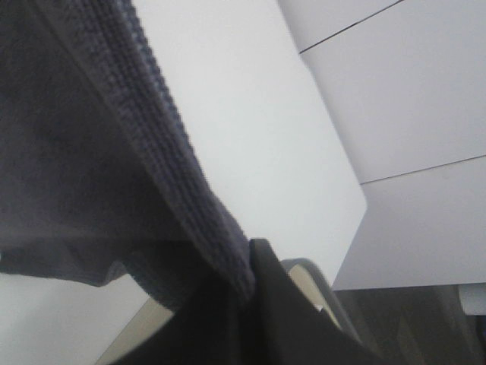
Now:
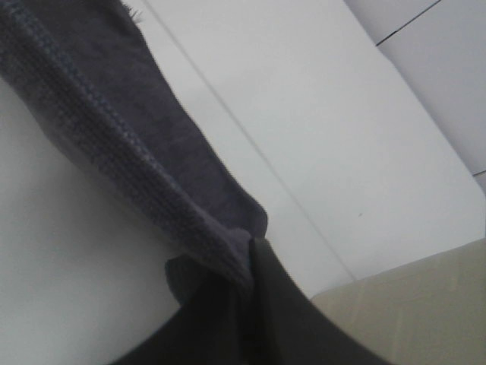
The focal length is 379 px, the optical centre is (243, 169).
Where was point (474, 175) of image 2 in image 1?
[361, 184]
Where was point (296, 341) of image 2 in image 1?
on the gripper
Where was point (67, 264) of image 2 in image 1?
out of view
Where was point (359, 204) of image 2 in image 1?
[232, 208]
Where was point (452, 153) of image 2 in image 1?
[345, 162]
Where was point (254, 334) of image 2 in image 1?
on the gripper
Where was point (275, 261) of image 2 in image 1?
on the gripper
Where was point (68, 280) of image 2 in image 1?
out of view
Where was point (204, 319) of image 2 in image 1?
on the gripper
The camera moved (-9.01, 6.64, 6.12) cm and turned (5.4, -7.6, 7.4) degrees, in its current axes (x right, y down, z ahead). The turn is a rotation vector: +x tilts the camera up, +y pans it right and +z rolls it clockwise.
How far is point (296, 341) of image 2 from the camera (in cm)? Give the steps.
Same point in image 1: it moves with the camera, so can't triangulate
Depth: about 6.7 cm
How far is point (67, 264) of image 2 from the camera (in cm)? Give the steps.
Same point in image 1: out of view, so can't triangulate
Depth: about 26.4 cm
